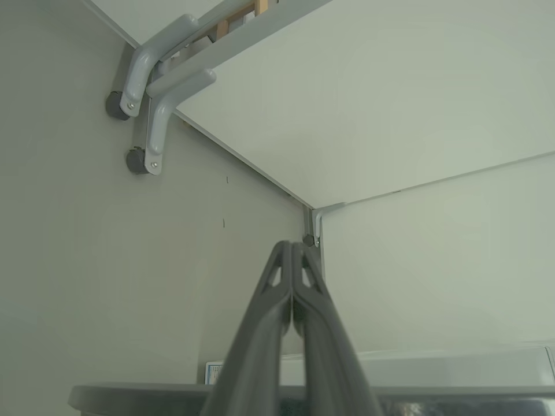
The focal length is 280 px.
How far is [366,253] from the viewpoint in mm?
1048

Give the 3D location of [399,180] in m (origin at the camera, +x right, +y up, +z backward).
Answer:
(0.439, 0.099, -0.991)

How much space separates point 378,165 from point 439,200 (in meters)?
0.267

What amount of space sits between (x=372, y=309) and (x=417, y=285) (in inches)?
6.94

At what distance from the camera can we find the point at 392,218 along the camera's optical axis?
1.040 meters

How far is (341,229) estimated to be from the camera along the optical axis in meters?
1.148

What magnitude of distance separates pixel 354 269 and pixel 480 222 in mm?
452

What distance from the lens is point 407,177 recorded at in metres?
0.969

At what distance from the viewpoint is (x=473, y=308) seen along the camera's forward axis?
78.7 cm

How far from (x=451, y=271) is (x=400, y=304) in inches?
7.64

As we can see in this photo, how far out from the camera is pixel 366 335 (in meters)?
0.930

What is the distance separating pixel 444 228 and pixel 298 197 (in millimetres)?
525

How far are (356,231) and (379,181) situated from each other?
0.223 metres

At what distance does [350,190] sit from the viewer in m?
1.062

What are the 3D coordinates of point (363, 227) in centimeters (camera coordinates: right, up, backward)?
(34.1, -7.7, -109.7)

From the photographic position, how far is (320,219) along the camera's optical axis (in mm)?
1211

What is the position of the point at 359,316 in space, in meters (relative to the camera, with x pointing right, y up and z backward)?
(0.293, -0.387, -0.974)

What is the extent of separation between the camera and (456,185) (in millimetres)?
950
